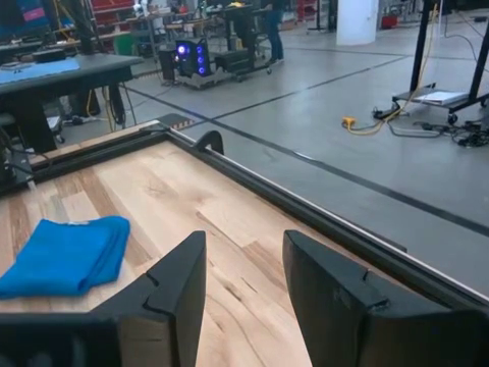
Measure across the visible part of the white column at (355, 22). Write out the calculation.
Actual size ≈ 60.2 cm
Edge pixels: (338, 22), (376, 22)
Apparent size = 376 - 338 = 38 px
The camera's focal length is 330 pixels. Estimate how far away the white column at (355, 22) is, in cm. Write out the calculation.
Depth = focal length × actual size / apparent size = 330 × 60.2 / 38 = 522.8 cm
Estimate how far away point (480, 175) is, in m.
2.15
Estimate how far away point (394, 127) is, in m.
2.96
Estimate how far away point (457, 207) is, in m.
1.90
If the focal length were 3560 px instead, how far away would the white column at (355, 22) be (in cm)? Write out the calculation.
Depth = focal length × actual size / apparent size = 3560 × 60.2 / 38 = 5639.8 cm
